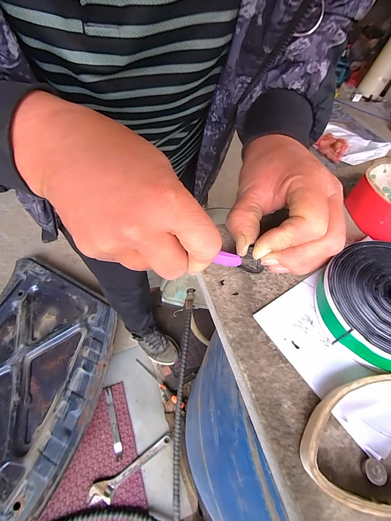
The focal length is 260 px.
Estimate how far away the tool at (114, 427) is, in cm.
92.3
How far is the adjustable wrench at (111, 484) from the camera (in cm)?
84.1
